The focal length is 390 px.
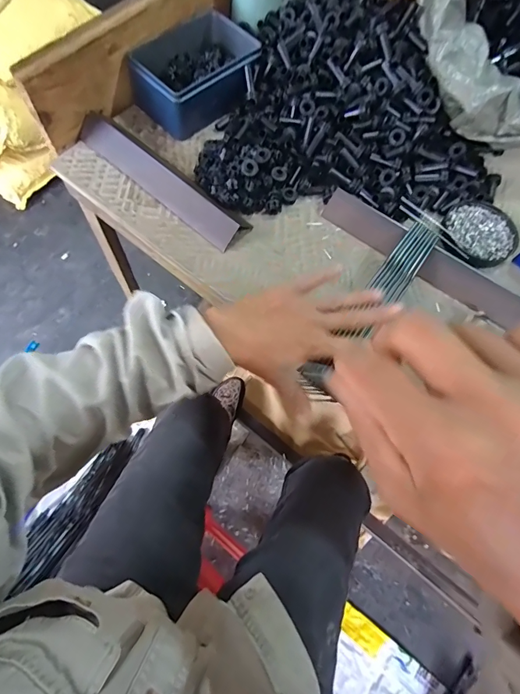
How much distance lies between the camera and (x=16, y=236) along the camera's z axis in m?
1.40

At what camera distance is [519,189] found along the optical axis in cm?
52.8

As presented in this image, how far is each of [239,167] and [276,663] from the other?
56.2 centimetres

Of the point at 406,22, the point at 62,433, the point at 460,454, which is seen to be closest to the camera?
the point at 460,454

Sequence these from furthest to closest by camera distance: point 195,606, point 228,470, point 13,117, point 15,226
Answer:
point 15,226
point 13,117
point 228,470
point 195,606

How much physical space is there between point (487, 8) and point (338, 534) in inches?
27.14

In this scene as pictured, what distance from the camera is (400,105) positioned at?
1.536ft

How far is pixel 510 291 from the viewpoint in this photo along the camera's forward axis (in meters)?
0.46

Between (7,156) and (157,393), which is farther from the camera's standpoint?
(7,156)

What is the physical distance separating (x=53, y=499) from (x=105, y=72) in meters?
1.02

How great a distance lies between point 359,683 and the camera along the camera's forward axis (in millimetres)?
958

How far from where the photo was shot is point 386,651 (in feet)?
3.25

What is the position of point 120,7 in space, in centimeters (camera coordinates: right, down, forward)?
(-15.7, -37.9, 42.8)

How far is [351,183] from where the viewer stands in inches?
18.26

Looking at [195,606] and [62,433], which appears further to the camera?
[195,606]

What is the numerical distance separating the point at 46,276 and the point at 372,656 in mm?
1468

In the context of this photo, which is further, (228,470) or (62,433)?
(228,470)

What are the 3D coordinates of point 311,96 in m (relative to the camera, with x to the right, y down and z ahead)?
(0.060, -0.301, 0.470)

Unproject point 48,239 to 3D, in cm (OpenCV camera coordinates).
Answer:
(-79.1, -40.1, 141.6)

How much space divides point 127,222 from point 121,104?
0.19 meters

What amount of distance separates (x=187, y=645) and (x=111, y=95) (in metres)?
0.60

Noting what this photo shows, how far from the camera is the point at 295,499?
0.57 meters

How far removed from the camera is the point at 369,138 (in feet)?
1.59
